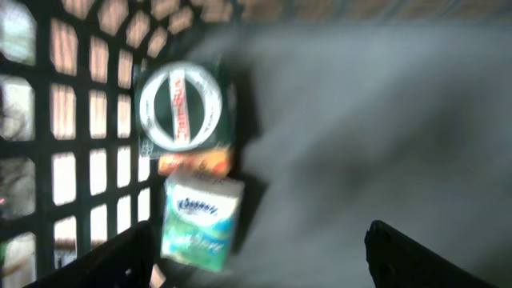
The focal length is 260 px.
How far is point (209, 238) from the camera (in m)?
0.188
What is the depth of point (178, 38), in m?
0.220
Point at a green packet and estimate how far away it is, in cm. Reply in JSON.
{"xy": [203, 199], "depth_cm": 18.6}
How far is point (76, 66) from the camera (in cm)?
14.4
